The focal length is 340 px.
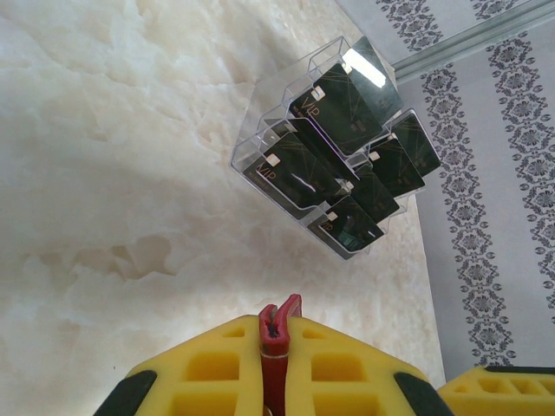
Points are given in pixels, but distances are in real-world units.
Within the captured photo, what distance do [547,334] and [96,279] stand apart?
2.318 ft

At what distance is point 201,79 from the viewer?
28.1 centimetres

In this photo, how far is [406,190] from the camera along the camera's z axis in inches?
14.99

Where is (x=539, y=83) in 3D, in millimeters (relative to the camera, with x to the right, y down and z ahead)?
(502, -238, 631)

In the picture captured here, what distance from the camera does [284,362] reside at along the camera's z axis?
0.223ft

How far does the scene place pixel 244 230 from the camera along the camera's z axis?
0.285 meters

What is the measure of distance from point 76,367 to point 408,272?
1.691 ft

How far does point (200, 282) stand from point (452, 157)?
0.660 meters

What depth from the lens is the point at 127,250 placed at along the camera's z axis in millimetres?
203

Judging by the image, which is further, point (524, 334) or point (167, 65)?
point (524, 334)

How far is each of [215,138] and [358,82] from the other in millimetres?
134

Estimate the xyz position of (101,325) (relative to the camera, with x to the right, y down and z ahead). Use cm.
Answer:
(-9.2, 6.2, 18.4)

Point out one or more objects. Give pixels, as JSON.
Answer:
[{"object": "clear tray", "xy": [253, 148]}]

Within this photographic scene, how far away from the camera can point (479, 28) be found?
683 millimetres

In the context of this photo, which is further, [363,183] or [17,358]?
[363,183]

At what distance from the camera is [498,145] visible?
2.172 feet

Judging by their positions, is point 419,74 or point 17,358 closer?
point 17,358

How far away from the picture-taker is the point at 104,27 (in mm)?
221
